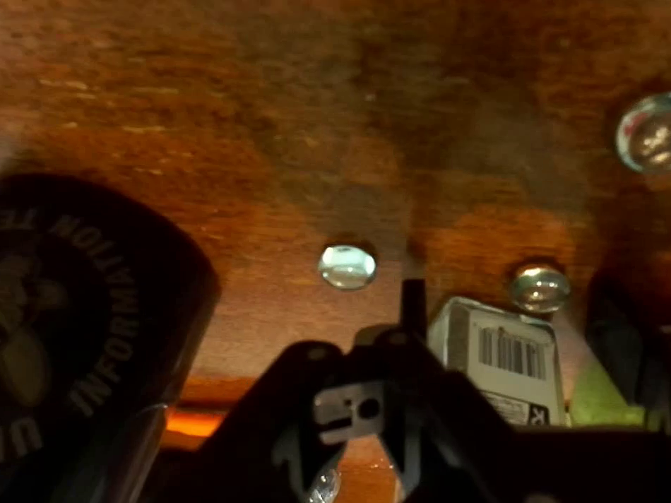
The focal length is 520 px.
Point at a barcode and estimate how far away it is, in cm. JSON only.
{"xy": [508, 352], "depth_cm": 16.1}
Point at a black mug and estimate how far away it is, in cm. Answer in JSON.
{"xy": [87, 290], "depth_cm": 13.4}
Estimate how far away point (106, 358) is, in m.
0.13
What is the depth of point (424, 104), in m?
0.12
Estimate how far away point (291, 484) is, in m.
0.09
